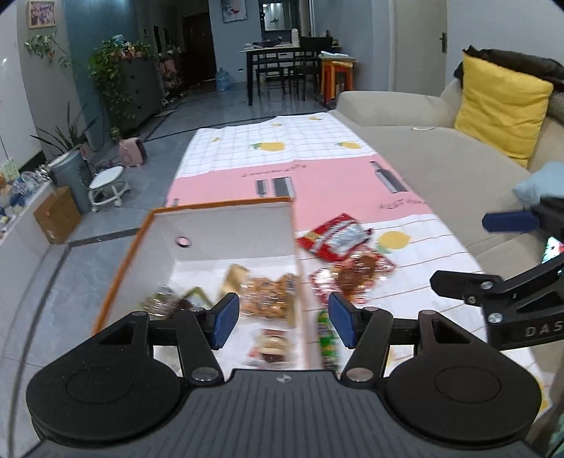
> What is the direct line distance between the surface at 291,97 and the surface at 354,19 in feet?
4.7 feet
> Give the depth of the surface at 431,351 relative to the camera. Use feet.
0.2 feet
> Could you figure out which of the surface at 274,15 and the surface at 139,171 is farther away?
The surface at 274,15
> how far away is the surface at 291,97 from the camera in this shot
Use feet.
10.6 feet
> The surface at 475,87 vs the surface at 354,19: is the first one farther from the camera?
Nope
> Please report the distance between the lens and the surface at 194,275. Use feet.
1.3 feet
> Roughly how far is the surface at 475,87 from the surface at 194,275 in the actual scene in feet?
4.0 feet
